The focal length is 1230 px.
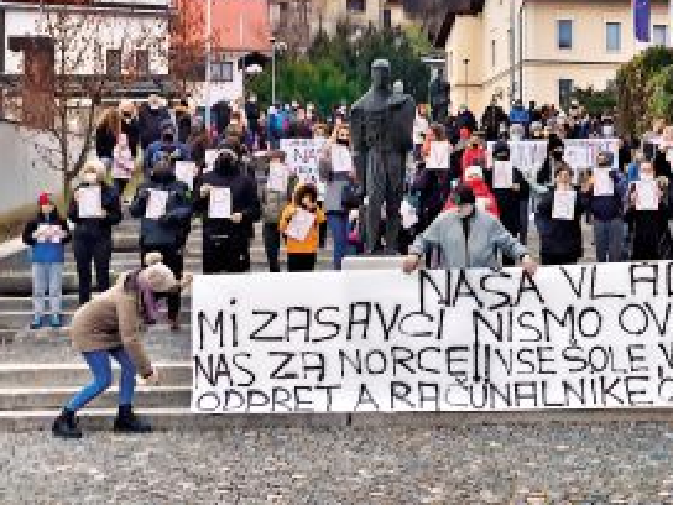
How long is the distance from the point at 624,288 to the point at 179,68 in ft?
100

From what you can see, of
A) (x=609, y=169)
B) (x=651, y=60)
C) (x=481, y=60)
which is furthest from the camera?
(x=481, y=60)

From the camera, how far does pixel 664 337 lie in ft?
31.6

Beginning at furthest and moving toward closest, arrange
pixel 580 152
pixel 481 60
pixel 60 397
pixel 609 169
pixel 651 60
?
pixel 481 60 → pixel 651 60 → pixel 580 152 → pixel 609 169 → pixel 60 397

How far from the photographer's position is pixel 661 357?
9.61 metres

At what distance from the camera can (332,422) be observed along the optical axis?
1000 centimetres

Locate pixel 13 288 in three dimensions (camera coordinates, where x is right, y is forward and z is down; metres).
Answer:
(-3.94, 15.71, 0.43)

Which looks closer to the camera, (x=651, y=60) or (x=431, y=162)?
(x=431, y=162)

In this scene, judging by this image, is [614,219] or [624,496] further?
[614,219]

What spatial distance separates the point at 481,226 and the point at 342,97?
53.0 m

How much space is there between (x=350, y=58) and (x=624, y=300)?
194 feet

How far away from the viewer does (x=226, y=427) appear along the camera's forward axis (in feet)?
33.0

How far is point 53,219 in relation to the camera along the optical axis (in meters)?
13.5

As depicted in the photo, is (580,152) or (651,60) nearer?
(580,152)

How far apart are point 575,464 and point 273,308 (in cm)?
303

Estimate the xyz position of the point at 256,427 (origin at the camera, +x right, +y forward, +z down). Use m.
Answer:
(-0.63, 10.03, 1.39)

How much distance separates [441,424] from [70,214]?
598 centimetres

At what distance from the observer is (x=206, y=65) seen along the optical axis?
5527 centimetres

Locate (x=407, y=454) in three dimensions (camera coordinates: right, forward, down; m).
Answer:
(0.50, 8.74, 1.42)

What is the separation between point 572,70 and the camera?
66.3 metres

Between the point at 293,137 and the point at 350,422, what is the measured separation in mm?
13051

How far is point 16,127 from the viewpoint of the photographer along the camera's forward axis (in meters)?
27.5

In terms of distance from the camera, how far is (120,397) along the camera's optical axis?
10.1 meters
